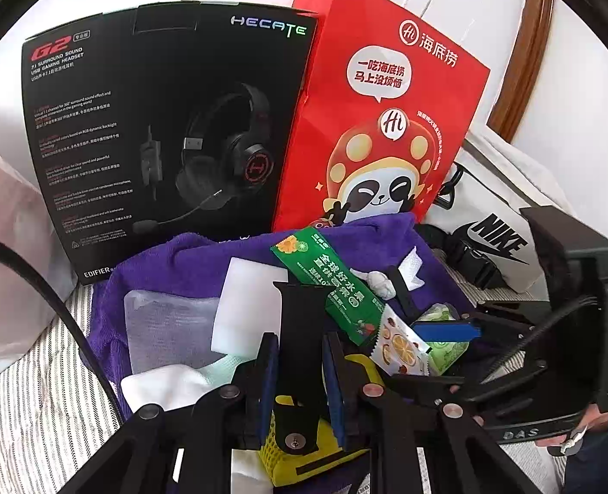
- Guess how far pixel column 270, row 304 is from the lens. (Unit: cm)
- Roughly 18.4 cm.
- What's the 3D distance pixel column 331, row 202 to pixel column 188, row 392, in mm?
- Roughly 212 mm.
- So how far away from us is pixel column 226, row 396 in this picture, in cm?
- Roughly 7.0 cm.
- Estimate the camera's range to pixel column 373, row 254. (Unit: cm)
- Roughly 30.1 cm.
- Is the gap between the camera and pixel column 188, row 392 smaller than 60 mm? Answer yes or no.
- No.
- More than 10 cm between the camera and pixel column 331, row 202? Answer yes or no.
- Yes.
